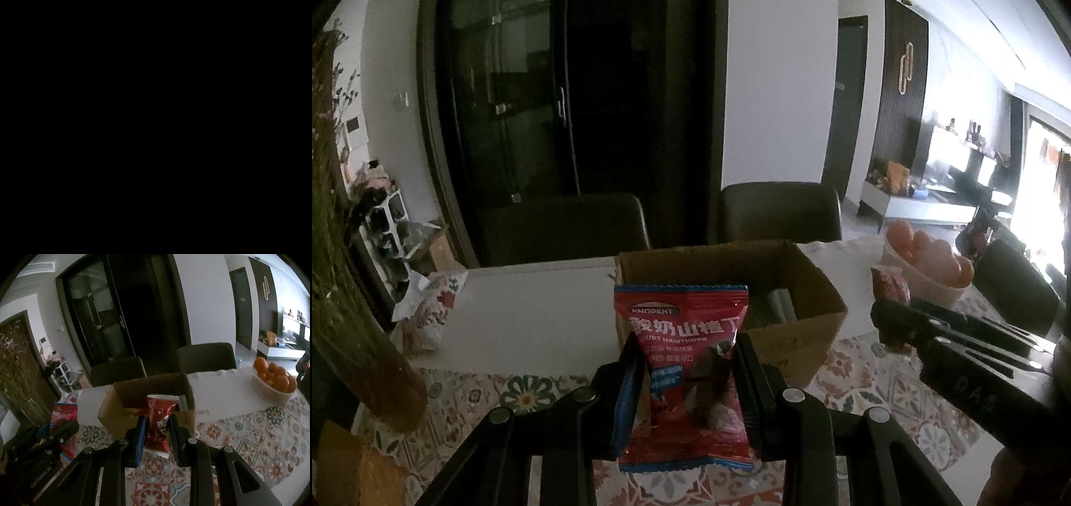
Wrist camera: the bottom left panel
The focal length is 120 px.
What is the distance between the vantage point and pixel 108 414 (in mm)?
314

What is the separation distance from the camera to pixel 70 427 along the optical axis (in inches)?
4.70

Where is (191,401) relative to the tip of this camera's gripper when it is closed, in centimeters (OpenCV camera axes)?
(7.7, -0.4, 13.6)

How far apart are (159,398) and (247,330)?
3210mm

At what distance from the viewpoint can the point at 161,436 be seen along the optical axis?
106 millimetres

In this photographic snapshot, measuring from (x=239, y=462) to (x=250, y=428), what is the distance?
1.190ft

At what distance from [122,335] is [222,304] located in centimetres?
130.6

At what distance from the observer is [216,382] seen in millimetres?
502

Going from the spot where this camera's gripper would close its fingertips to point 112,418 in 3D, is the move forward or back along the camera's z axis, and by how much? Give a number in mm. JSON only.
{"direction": "forward", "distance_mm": 129}

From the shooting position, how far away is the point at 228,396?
419 millimetres

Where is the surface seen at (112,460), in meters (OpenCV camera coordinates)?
(-0.026, 0.042, 0.056)

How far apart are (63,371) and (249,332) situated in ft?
12.612

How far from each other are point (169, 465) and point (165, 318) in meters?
1.481

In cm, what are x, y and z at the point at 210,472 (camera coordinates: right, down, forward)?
(2.8, 4.4, 4.6)

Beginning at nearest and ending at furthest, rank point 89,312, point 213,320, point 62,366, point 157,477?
1. point 157,477
2. point 213,320
3. point 89,312
4. point 62,366

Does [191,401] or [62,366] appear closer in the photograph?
[191,401]

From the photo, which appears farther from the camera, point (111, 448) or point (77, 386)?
point (77, 386)

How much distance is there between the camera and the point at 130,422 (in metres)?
0.260

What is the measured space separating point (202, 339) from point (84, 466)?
57.31 inches

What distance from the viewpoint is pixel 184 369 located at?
628mm

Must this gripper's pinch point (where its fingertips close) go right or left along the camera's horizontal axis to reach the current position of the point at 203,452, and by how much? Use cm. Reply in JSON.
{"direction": "right", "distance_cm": 2.7}

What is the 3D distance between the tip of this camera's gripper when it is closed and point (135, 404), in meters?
0.304

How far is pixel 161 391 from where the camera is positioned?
15.00 inches

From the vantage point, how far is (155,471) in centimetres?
26.9

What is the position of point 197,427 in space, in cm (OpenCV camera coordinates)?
(13.2, 12.8, 35.5)

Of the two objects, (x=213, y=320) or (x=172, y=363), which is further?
(x=172, y=363)

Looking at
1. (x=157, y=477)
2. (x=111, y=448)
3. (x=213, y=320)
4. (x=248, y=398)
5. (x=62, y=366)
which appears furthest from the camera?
(x=62, y=366)
